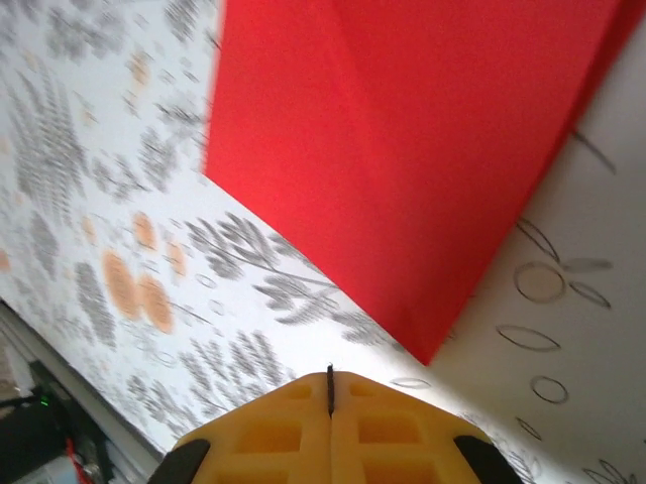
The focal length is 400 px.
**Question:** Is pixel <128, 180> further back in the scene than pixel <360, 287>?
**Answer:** yes

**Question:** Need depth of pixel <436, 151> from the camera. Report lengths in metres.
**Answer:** Pixel <436, 151> has a depth from the camera of 0.081 metres.

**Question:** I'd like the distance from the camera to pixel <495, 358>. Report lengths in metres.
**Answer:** The z-distance from the camera to pixel <495, 358> is 0.085 metres.

